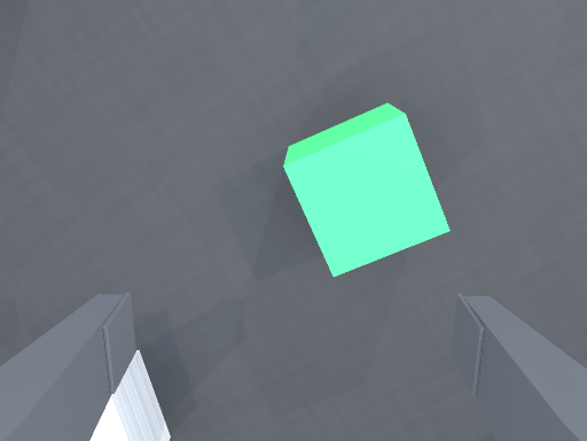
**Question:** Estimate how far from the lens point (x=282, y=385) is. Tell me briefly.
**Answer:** Around 27.0 cm.

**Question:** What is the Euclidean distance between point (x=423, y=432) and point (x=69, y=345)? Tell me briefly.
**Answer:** Around 21.3 cm.

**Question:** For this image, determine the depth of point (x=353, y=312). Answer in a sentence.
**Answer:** Its depth is about 25.8 cm.

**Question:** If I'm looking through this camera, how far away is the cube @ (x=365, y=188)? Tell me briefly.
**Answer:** 19.4 cm.

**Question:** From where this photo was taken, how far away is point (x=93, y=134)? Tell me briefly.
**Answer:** Approximately 23.8 cm.

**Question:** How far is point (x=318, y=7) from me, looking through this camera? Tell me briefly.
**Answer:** About 22.0 cm from the camera.

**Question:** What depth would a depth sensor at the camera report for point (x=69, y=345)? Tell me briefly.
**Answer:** 11.3 cm, roughly.

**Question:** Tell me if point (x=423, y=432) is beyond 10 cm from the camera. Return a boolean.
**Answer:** True

